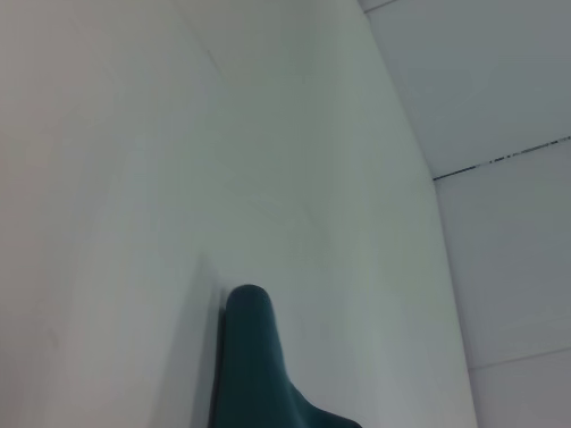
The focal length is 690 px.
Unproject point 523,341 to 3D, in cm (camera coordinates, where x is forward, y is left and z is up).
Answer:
(103.5, -35.2, -18.8)

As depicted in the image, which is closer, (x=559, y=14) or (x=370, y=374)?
(x=370, y=374)

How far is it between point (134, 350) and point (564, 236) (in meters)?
0.984

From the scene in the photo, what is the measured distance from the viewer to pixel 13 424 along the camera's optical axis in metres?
0.190

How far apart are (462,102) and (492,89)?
0.050m

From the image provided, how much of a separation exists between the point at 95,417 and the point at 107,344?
26mm

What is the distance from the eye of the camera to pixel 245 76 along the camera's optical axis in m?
0.458

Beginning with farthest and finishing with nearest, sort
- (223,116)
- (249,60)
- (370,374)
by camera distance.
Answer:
(370,374)
(249,60)
(223,116)

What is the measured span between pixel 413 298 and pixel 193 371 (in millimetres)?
548

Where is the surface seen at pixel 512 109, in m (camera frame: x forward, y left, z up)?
(1.153, -0.373, 0.172)

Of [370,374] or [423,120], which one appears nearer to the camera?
[370,374]

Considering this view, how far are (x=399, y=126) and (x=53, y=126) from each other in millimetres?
861

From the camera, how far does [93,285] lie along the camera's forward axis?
24.0 cm

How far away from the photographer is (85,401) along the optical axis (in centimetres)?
21.9

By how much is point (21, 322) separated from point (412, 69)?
3.182ft

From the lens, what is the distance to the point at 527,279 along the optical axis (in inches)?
42.91

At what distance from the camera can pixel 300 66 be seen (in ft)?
1.973

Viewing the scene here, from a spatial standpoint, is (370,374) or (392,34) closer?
(370,374)

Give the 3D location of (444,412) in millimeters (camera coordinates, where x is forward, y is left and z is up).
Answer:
(777, -177, -222)

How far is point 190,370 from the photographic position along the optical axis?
284 millimetres

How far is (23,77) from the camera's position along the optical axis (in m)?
0.236

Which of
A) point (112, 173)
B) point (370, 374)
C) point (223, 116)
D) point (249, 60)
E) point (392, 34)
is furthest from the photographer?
point (392, 34)

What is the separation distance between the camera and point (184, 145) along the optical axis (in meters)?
0.340
